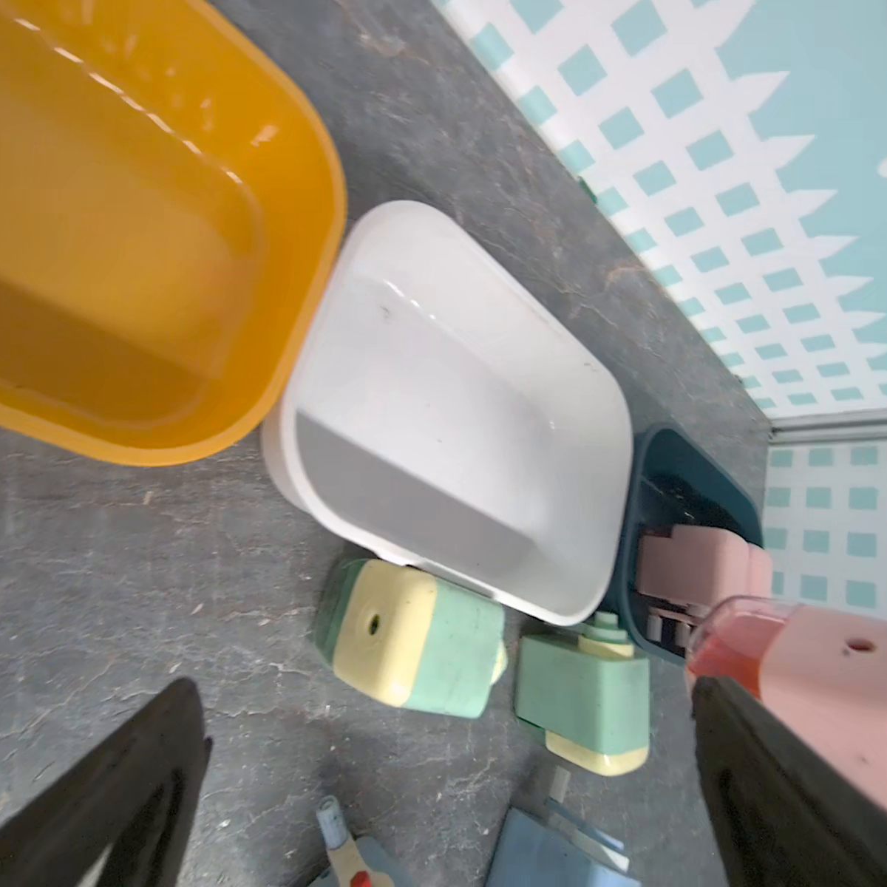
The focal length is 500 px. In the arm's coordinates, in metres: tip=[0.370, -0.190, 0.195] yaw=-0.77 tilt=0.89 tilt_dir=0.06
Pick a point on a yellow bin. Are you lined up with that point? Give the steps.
Yellow bin: at (39, 198)
Going straight down, the gripper lands at: (196, 593)
Gap right in the picture ≈ -0.072 m
Gap up in the picture ≈ 0.155 m
Picture right, in the arm's axes = (cos(yaw), sin(yaw)) = (cos(-0.77), sin(-0.77)) = (0.718, -0.696)
Picture up, in the arm's axes = (-sin(yaw), cos(yaw)) = (0.696, 0.718)
Move = gap right × picture right + gap up × picture up = -0.072 × (0.718, -0.696) + 0.155 × (0.696, 0.718) = (0.056, 0.161) m
Goal = tip + move = (0.370, -0.190) + (0.056, 0.161) = (0.426, -0.029) m
Distance to move = √(0.056² + 0.161²) = 0.170 m
Lined up (within 0.02 m)? 0.170 ≥ 0.02, so no
